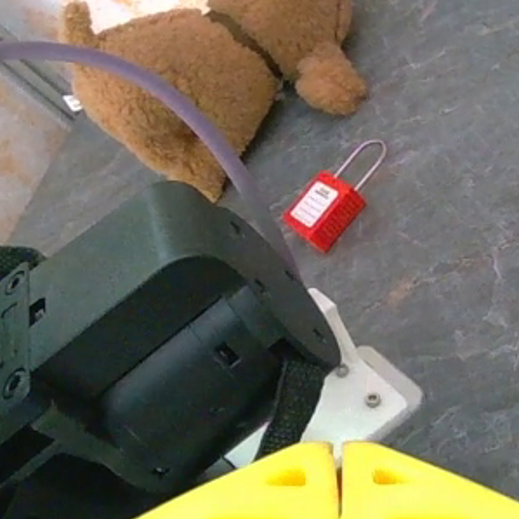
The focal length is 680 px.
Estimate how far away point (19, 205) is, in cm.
86.0
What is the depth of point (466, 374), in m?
0.345
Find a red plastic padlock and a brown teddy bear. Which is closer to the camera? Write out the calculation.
Red plastic padlock: at (330, 203), depth ≈ 44.8 cm
Brown teddy bear: at (276, 18), depth ≈ 53.0 cm
Comparison: 44.8 < 53.0
Closer to the camera: red plastic padlock
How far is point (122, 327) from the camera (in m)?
0.160
